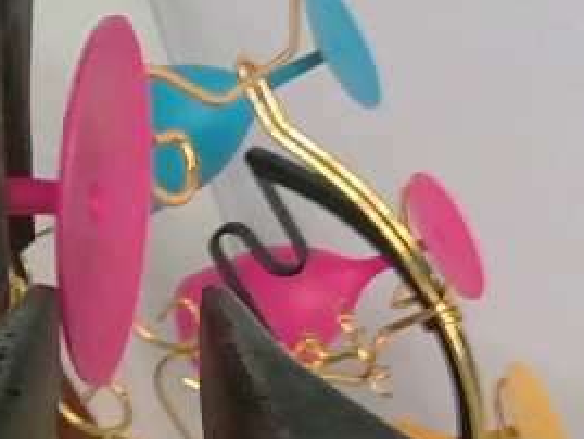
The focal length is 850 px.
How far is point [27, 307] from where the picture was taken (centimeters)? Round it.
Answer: Approximately 12 cm.
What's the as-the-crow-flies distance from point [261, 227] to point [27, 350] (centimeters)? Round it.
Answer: Approximately 76 cm.
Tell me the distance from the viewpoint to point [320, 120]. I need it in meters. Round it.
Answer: Approximately 0.85 m.
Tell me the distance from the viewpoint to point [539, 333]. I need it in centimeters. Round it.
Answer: Approximately 74 cm.
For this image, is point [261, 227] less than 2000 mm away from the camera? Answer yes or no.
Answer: Yes.
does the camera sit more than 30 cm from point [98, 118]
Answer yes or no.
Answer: No.
